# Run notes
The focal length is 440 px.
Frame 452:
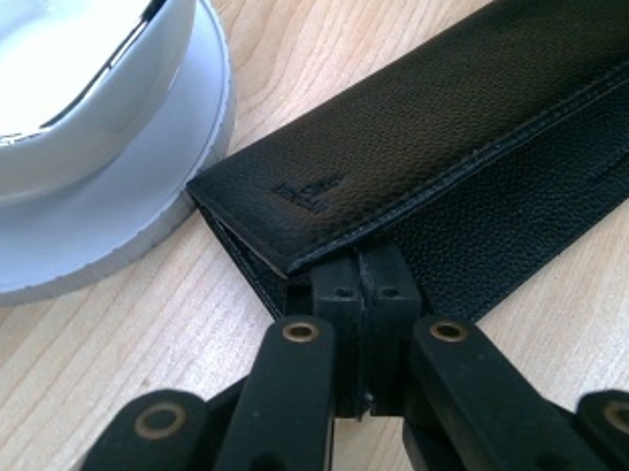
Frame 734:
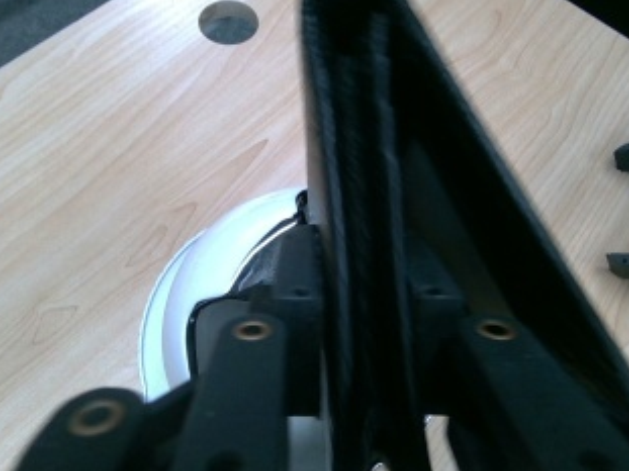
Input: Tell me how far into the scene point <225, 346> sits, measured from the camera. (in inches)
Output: 2.7
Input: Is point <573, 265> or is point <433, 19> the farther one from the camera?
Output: point <433, 19>
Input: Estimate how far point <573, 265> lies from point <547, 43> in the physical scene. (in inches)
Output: 8.2
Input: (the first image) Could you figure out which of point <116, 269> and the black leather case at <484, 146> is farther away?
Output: point <116, 269>
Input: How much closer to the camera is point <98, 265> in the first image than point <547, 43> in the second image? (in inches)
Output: 9.5
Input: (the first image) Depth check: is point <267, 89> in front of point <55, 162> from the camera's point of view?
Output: No
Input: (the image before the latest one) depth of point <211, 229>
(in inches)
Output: 6.3
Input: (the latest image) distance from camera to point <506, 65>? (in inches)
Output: 14.9
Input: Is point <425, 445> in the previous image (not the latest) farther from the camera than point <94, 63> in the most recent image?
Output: No
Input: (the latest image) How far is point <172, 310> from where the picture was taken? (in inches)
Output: 6.8
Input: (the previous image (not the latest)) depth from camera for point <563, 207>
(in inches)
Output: 6.5
